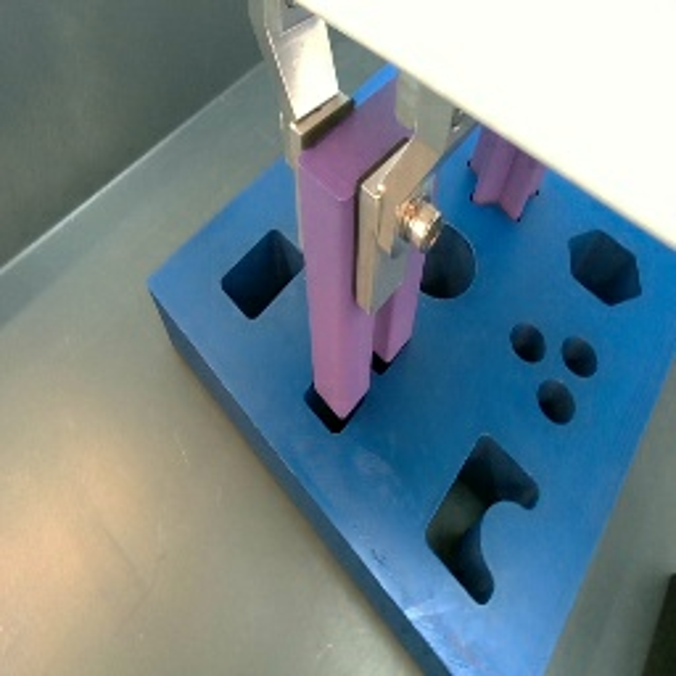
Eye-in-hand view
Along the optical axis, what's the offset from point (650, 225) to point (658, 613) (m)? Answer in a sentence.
It's 0.148 m deeper.
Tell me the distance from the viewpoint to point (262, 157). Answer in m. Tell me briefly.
About 0.336 m.
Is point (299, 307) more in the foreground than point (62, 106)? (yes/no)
Yes
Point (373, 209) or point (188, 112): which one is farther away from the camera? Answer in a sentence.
The farther one is point (188, 112).
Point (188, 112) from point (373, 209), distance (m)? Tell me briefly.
Just about 0.292 m.
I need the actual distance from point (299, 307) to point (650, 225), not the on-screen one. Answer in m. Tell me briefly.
0.170 m or so.
